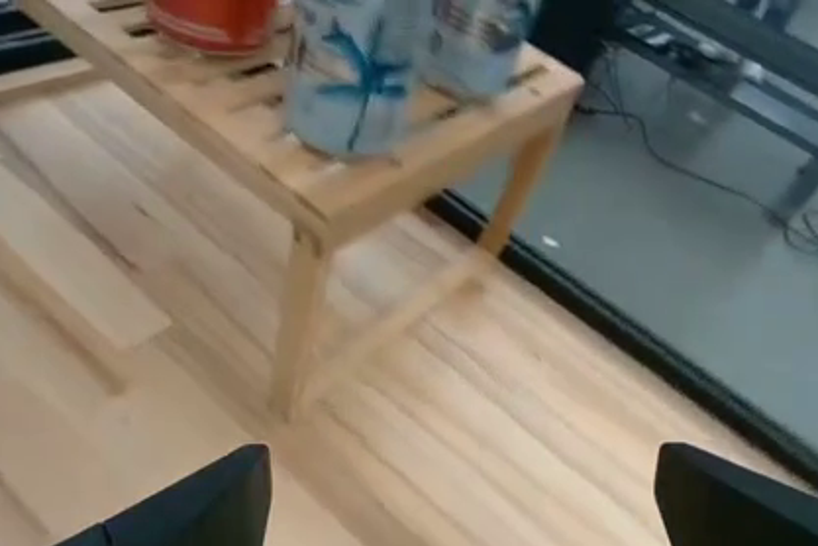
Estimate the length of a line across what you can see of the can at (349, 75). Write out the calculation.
True span ~ 5.4 cm
Edge pixels: (290, 69), (415, 82)
Span in the image = sqrt((415 - 290)**2 + (82 - 69)**2) = 126 px
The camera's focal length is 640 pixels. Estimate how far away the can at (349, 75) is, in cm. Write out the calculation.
Distance from the camera = focal length * true span / span in the image = 640 * 5.4 / 126 = 27.4 cm
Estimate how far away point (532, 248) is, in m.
0.55
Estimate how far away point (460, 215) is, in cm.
56.1
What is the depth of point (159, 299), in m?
0.43
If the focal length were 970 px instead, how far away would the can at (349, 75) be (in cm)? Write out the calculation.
Distance from the camera = focal length * true span / span in the image = 970 * 5.4 / 126 = 41.6 cm
